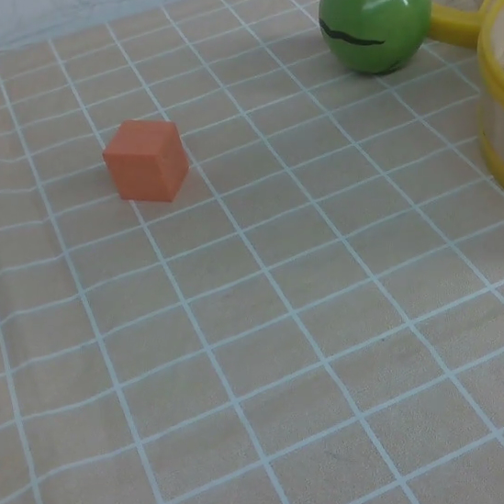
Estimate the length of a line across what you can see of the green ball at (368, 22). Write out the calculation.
Real span ≈ 7.4 cm
Edges: (319, 22), (429, 22)
Apparent span = 429 - 319 = 110 px
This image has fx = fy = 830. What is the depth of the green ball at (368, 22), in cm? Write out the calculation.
Distance from the camera = focal length * real span / apparent span = 830 * 7.4 / 110 = 55.8 cm
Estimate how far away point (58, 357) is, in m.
0.437
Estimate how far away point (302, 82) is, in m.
0.595
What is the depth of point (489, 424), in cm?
37.0
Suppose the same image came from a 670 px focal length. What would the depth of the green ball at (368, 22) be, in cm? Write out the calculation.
Distance from the camera = focal length * real span / apparent span = 670 * 7.4 / 110 = 45.1 cm
